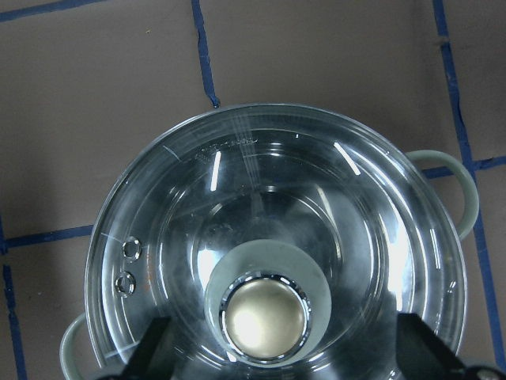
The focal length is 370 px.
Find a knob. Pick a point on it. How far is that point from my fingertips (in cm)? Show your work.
Where the fingertips would meet: pixel (281, 322), depth ≈ 16.0 cm
Knob: pixel (264, 317), depth ≈ 17.2 cm
Ahead = object depth - fingertip depth = 17.2 - 16.0 = 1.2 cm
Right of the fingertips ≈ -0.7 cm
Down from the fingertips ≈ 0.2 cm
Straight-line distance = sqrt(ahead^2 + right^2 + down^2) = sqrt(1.2^2 + (-0.7)^2 + 0.2^2) = 1.4 cm
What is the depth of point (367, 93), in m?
0.37
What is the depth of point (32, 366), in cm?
37.9
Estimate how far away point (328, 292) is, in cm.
20.0
